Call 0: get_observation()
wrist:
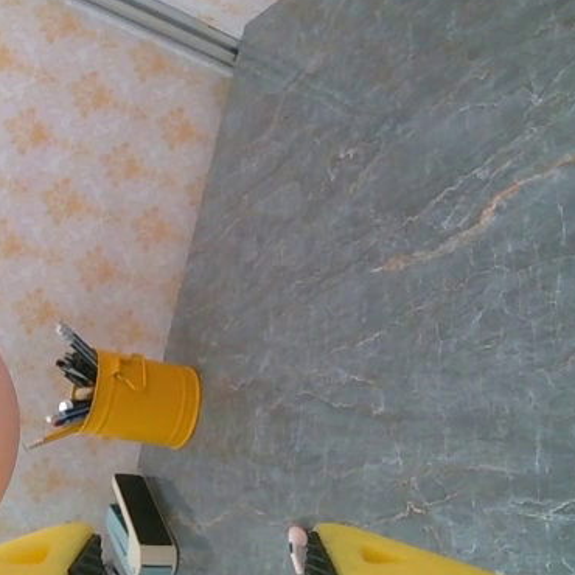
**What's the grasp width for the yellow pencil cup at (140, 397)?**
~11.5 centimetres.

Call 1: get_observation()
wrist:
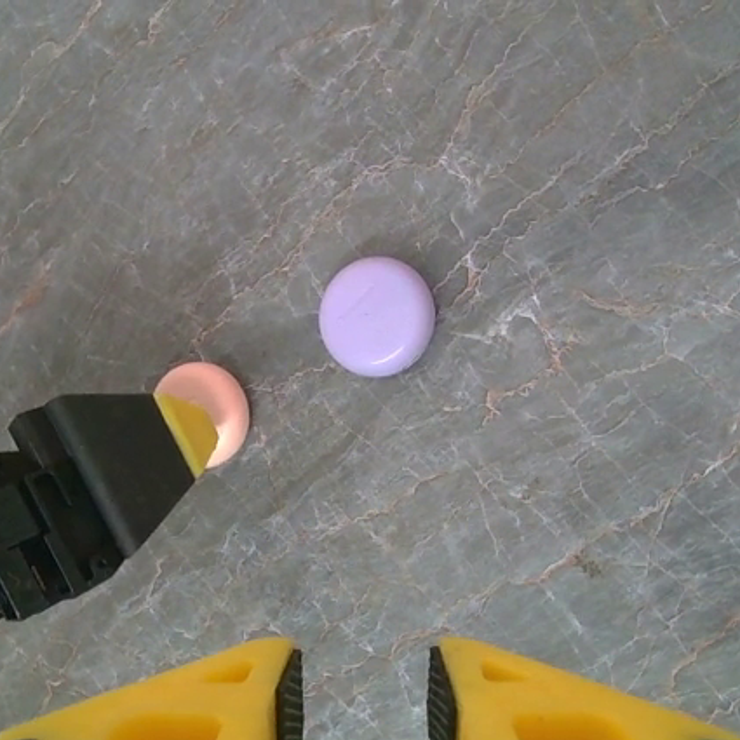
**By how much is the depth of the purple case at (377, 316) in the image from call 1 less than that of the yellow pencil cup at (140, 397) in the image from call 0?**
34.2 centimetres.

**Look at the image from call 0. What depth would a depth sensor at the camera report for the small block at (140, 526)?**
~63.4 centimetres.

